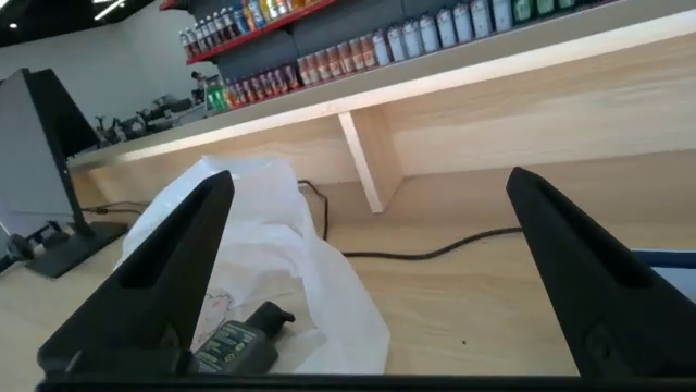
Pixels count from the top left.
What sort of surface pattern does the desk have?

It has a pale, light wood-grain look.

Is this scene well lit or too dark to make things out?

Well lit

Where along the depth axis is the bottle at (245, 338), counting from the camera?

33 centimetres.

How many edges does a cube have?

A cube has 12 edges.

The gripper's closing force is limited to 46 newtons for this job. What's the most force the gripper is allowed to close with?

The gripper may close with at most 46 newtons.

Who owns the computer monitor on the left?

Can't tell from the photo

